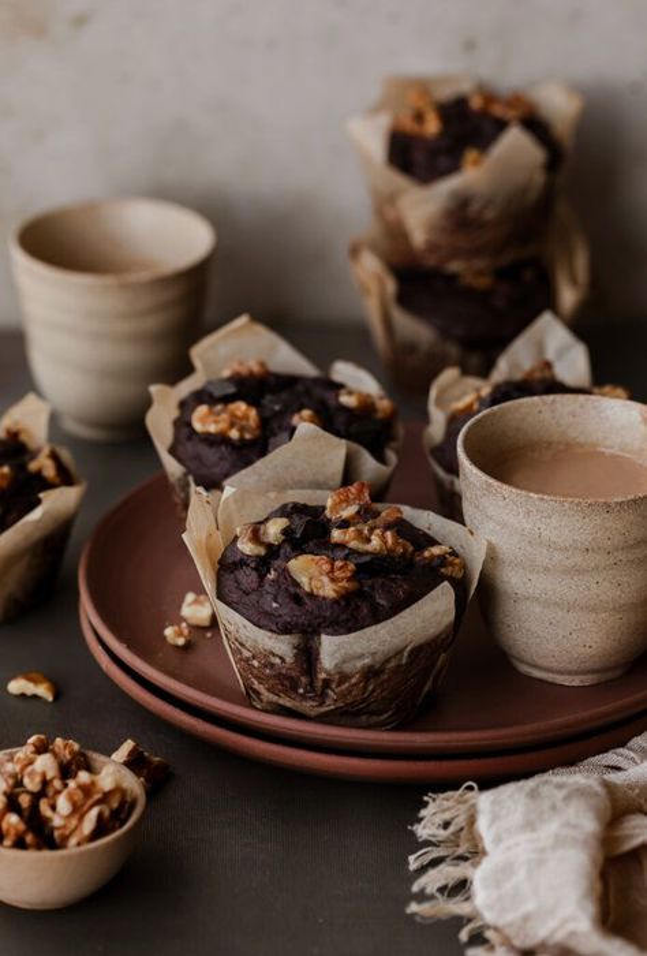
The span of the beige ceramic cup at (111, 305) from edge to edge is 8 centimeters.
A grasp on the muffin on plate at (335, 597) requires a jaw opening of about 9 centimeters.
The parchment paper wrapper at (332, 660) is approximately 9 centimeters in width.
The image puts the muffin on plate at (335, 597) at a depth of 73 centimeters.
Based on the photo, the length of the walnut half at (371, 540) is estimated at 3 centimeters.
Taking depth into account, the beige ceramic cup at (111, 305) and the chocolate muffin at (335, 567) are 26 centimeters apart.
